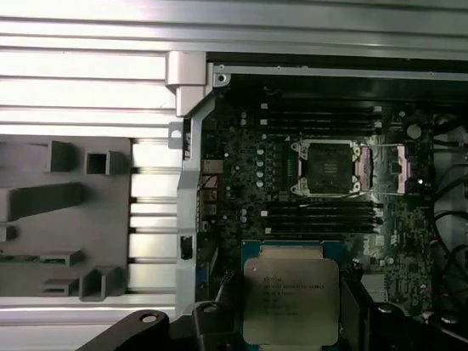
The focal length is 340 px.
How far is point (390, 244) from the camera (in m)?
0.45
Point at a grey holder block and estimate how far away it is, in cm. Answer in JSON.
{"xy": [19, 202], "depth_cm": 31.3}
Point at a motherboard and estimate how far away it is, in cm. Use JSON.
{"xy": [299, 168], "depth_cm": 43.7}
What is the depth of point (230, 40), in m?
0.46
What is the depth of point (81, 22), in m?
0.45
